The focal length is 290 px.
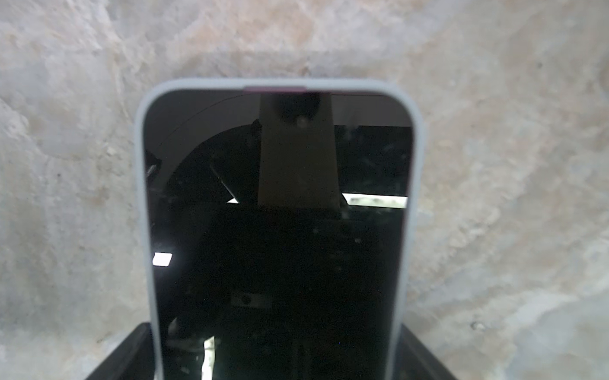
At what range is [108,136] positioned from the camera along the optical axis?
0.268 feet

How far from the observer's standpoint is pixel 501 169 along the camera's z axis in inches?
3.54

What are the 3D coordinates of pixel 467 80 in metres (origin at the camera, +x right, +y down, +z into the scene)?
(0.043, -0.028, 0.083)

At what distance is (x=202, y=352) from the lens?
0.093 metres

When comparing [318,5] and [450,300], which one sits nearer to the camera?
[318,5]

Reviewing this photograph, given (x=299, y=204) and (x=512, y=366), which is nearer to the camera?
(x=299, y=204)

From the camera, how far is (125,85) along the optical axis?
78 mm

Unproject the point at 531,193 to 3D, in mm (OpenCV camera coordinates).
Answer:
(65, 0, 92)

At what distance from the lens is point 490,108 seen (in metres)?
0.085

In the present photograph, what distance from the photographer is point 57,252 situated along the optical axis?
0.299 feet

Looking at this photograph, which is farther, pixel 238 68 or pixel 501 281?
pixel 501 281

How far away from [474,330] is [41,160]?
0.487 ft

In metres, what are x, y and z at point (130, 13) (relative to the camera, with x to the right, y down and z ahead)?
(-0.048, -0.046, 0.073)

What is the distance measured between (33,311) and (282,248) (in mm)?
95

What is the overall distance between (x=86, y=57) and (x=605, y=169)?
150 mm

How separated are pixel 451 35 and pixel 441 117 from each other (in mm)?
20

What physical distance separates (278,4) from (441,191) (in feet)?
0.223

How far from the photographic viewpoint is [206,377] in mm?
96

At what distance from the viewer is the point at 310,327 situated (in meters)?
0.092

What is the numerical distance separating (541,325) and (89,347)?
154mm

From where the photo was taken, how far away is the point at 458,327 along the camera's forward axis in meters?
0.103
